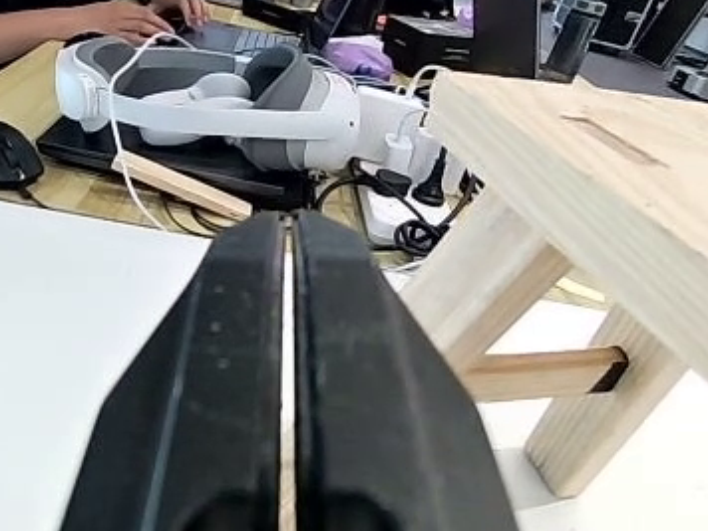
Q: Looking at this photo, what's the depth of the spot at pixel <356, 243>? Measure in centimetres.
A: 8.4 cm
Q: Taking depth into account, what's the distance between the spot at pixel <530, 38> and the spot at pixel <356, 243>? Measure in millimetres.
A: 824 mm
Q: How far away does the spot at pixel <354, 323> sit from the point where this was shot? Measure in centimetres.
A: 6.9 cm
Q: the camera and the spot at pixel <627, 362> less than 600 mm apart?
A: yes
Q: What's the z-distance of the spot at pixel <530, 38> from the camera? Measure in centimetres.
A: 81.4 cm
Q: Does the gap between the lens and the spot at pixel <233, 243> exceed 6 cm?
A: yes
